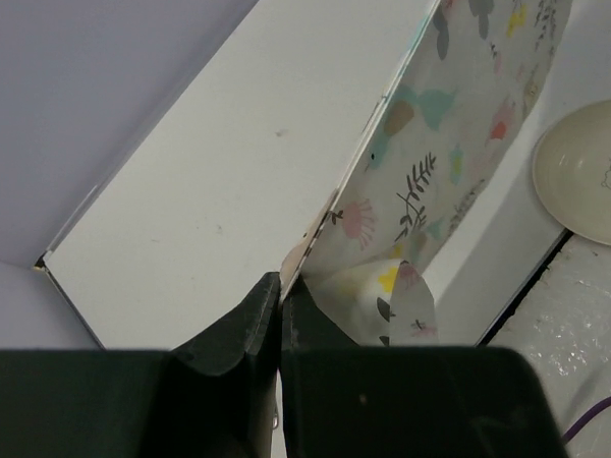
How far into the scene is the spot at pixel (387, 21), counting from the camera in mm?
679 millimeters.
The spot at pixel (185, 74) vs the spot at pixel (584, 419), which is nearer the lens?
The spot at pixel (584, 419).
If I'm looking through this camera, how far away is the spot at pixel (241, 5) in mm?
807 millimeters.
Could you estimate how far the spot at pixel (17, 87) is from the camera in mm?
614 millimeters.
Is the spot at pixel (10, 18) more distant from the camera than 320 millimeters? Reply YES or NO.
YES.
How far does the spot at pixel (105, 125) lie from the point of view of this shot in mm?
758 millimeters.
